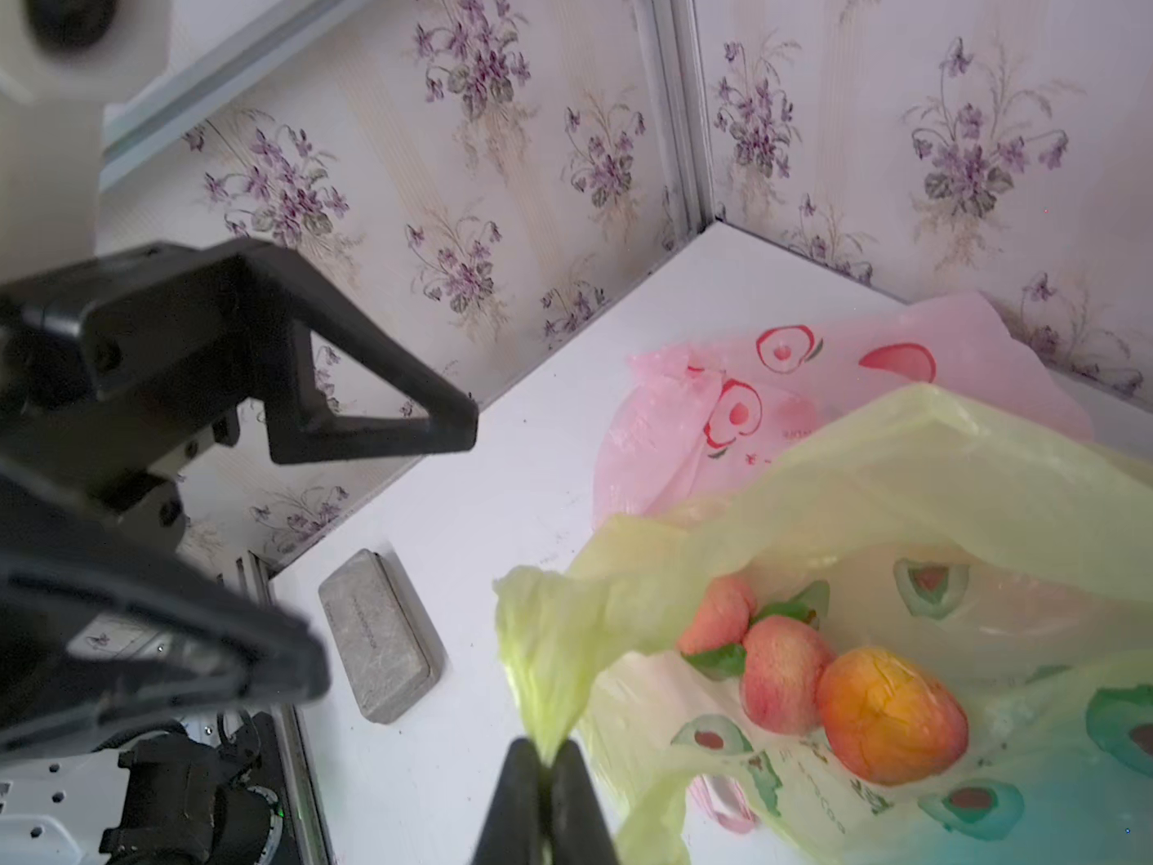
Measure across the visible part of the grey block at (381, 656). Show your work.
Real size ≈ 15.7 cm
Edge pixels: (336, 570), (409, 708)
Size in pixels = sqrt((409 - 336)^2 + (708 - 570)^2) = 156 px
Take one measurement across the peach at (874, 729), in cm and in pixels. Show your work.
Real size ≈ 6.6 cm
Edge pixels: (842, 762), (928, 676)
Size in pixels = sqrt((928 - 842)^2 + (762 - 676)^2) = 122 px
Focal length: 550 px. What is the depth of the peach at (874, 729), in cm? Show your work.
Depth = focal length * real size / size in pixels = 550 * 6.6 / 122 = 29.8 cm
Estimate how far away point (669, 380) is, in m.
0.55
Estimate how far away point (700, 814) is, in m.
0.38
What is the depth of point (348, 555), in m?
0.62
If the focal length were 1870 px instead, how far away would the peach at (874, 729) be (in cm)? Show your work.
Depth = focal length * real size / size in pixels = 1870 * 6.6 / 122 = 101.2 cm
